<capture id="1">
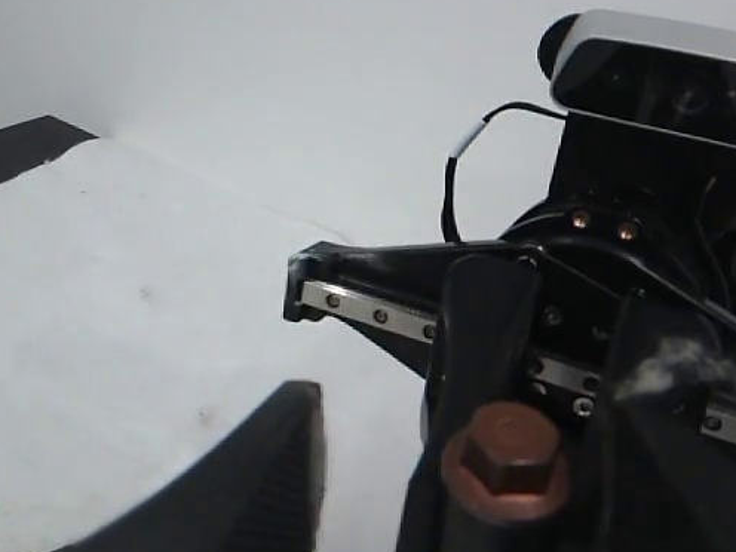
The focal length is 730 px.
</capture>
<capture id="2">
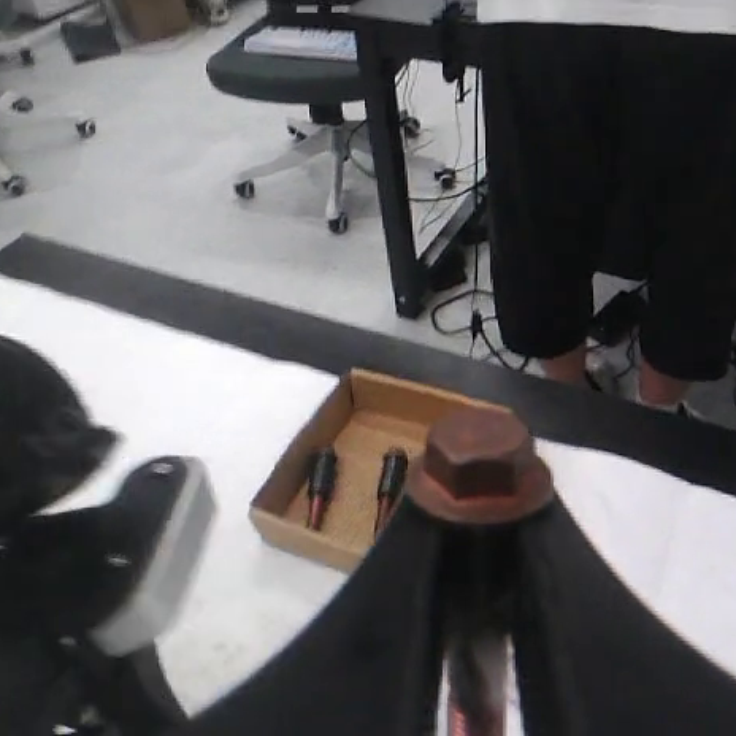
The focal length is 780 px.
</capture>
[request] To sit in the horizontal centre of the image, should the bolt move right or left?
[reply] left
